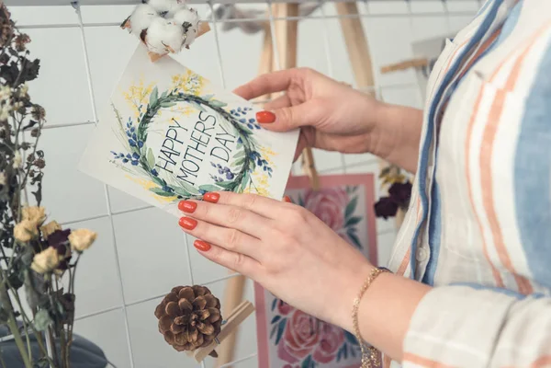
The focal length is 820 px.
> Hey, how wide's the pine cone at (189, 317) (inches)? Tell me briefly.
The width of the pine cone at (189, 317) is 2.2 in.
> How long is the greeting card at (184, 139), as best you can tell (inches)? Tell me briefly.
Along its longest axis, the greeting card at (184, 139) measures 6.7 in.
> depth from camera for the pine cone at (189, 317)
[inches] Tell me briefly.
The pine cone at (189, 317) appears at a camera distance of 27.8 in.
